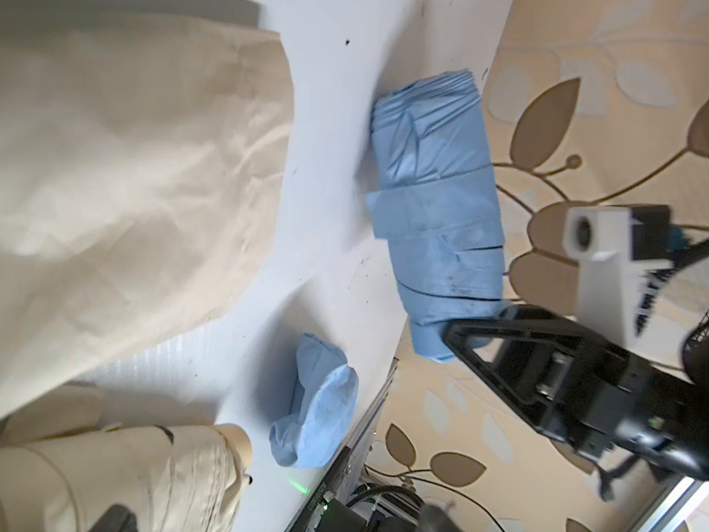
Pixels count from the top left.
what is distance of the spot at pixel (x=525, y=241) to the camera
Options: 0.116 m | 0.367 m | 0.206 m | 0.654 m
0.654 m
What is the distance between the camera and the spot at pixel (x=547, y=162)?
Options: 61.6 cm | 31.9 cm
61.6 cm
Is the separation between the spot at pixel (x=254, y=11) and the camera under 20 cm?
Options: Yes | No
Yes
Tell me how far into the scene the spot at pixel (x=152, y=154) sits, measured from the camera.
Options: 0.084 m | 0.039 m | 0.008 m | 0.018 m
0.084 m
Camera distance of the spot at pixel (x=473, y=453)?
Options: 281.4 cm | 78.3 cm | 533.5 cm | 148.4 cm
78.3 cm
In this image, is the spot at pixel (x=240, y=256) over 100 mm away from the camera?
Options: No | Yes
Yes
